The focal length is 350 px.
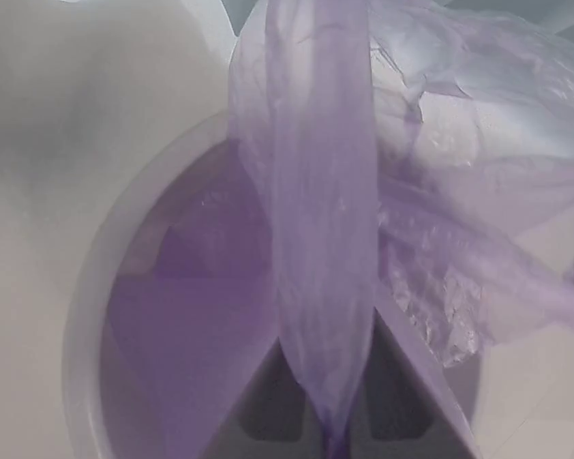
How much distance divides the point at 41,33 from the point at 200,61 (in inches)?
7.36

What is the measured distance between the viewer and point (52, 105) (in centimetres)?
29.8

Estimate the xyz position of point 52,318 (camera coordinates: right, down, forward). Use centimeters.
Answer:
(-20.0, 8.7, 28.7)

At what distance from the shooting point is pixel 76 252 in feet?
1.004

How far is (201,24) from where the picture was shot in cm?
38.3

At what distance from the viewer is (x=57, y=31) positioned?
30.1 cm

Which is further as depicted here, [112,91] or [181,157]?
[112,91]

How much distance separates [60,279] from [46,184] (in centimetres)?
8.4

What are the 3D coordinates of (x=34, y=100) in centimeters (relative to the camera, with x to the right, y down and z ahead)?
(-24.8, -10.6, 28.8)

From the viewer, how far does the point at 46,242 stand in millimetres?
291

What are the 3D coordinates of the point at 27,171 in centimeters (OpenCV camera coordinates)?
(-23.6, -3.7, 28.3)

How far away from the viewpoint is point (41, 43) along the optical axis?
0.292 meters

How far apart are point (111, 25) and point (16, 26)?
106mm

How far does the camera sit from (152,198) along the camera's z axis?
111 mm

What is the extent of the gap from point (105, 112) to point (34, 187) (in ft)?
0.336

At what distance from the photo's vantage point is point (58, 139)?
30.1 cm

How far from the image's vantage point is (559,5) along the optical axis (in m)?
0.333

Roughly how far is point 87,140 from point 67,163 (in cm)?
3.0

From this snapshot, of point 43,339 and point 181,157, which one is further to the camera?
point 43,339

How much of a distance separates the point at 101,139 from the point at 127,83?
0.070 meters
